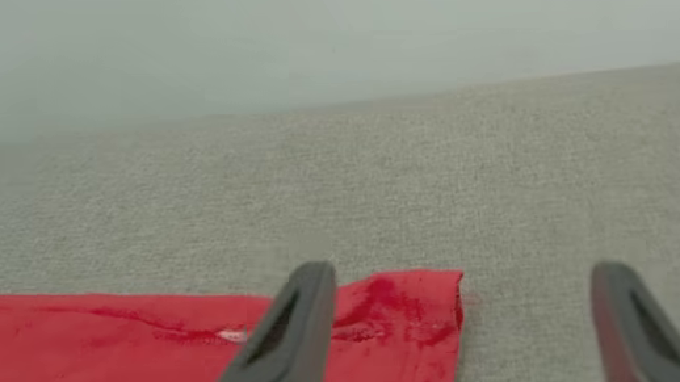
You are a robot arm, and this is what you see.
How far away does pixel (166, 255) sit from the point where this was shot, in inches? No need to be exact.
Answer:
The camera is 11 inches from pixel (166, 255).
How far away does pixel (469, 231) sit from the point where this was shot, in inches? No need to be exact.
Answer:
The camera is 10 inches from pixel (469, 231).
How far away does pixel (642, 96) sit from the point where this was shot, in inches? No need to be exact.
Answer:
The camera is 13 inches from pixel (642, 96).
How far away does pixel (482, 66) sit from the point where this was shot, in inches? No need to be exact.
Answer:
The camera is 22 inches from pixel (482, 66).
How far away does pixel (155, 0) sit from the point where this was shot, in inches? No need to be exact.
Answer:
The camera is 23 inches from pixel (155, 0).
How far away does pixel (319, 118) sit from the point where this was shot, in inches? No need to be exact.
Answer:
The camera is 15 inches from pixel (319, 118).
